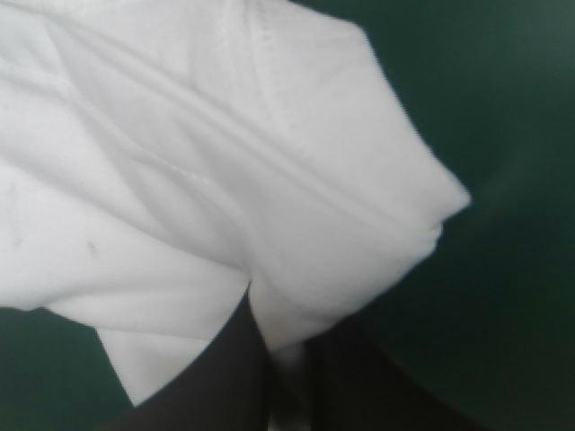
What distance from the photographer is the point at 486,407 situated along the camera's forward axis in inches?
4.13

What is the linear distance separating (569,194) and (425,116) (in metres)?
0.033

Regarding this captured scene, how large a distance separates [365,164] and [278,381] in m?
0.054

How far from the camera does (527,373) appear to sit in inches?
3.91

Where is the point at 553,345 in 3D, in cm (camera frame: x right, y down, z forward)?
(5.7, 3.2, 9.6)

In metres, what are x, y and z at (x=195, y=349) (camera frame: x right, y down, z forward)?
(-0.027, 0.047, 0.134)

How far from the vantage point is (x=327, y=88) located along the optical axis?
108 millimetres

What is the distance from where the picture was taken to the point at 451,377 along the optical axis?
108 millimetres

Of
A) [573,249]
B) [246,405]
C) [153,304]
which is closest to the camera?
[246,405]

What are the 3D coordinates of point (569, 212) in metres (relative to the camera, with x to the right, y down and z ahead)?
(0.057, 0.004, 0.090)

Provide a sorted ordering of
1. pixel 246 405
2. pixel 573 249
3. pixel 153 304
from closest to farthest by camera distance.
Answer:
pixel 246 405, pixel 573 249, pixel 153 304

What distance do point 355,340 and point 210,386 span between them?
1.21 inches

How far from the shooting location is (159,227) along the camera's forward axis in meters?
0.132

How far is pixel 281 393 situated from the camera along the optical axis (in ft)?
0.338

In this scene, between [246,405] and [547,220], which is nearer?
[246,405]

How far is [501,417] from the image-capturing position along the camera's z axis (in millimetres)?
103

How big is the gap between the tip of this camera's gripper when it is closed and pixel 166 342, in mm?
43

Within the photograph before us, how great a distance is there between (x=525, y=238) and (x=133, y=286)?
0.355 feet

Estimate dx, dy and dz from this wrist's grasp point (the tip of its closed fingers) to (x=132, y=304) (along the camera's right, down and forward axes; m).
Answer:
(-0.049, 0.002, 0.016)

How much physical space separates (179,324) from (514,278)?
0.092m

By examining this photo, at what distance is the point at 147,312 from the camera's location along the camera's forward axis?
136 mm

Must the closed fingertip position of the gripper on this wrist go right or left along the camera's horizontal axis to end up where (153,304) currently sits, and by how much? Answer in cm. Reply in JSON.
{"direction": "left", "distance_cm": 4.2}

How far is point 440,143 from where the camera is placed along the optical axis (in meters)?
0.100

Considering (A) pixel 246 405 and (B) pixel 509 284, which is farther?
(B) pixel 509 284
